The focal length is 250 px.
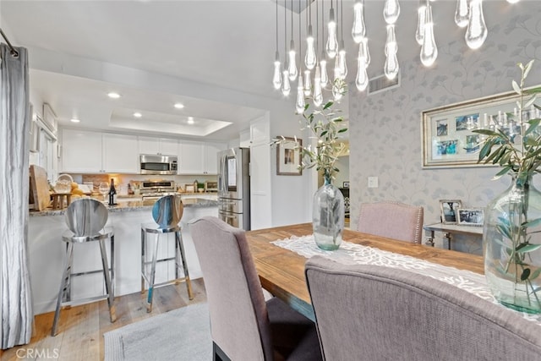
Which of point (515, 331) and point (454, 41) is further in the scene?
point (454, 41)

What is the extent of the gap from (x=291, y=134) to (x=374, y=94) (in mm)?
1375

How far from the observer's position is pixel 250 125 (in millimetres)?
4188

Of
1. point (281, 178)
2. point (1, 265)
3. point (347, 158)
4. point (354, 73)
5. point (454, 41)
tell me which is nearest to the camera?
point (1, 265)

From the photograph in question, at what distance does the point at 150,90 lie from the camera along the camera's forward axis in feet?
9.08

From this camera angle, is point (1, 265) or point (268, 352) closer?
point (268, 352)

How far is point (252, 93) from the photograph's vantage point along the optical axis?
3.46 meters

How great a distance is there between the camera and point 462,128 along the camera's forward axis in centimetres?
218

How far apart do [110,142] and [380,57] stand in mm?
4827

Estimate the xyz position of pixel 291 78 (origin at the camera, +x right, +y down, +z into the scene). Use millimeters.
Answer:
(134, -662, 1609)

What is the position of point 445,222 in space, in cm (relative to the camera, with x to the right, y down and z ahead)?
(153, 37, 218)

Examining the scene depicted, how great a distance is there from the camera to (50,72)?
228cm

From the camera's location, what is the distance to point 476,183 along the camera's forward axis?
2105 millimetres

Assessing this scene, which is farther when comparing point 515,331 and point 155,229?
point 155,229

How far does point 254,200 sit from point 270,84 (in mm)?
1780

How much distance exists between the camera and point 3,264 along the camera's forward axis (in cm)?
165

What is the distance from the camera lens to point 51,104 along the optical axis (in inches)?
127

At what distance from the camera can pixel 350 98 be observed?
3199mm

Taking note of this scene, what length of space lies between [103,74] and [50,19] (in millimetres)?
660

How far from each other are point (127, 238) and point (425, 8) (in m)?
2.89

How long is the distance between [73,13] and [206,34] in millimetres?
931

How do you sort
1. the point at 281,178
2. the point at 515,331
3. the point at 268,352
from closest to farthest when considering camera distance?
1. the point at 515,331
2. the point at 268,352
3. the point at 281,178

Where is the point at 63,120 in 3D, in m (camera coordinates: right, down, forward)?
(-3.34, -0.97, 4.02)
